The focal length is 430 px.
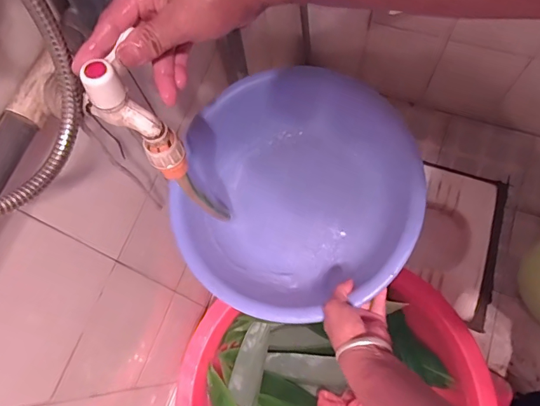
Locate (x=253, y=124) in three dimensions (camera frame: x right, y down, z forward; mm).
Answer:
(-25, -120, 650)

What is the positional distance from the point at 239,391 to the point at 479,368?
0.546 metres

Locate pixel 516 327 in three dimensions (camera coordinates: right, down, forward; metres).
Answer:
(0.636, 0.321, 1.099)

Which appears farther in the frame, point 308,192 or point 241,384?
point 241,384

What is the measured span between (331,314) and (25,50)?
0.410m

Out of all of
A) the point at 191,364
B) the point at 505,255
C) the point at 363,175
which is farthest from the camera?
the point at 505,255

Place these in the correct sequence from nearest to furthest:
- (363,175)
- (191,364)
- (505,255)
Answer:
(363,175) < (191,364) < (505,255)

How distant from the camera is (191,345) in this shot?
99.0 cm

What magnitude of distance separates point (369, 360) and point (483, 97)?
1060 millimetres

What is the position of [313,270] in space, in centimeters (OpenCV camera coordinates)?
(6.6, 10.3, 64.7)

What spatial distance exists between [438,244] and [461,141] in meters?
0.321

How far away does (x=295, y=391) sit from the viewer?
1027mm

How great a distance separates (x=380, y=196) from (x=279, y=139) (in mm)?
182

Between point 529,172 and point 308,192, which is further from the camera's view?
point 529,172

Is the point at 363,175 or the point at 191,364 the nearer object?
the point at 363,175

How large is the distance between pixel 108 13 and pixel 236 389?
905 mm

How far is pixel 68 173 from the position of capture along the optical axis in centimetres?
45.6

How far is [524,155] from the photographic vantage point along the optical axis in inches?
48.97

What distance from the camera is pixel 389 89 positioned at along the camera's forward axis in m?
1.301

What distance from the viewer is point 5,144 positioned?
338 millimetres

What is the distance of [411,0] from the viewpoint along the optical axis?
27.0 centimetres

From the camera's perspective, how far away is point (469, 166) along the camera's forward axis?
4.068 feet

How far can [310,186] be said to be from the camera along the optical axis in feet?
2.221
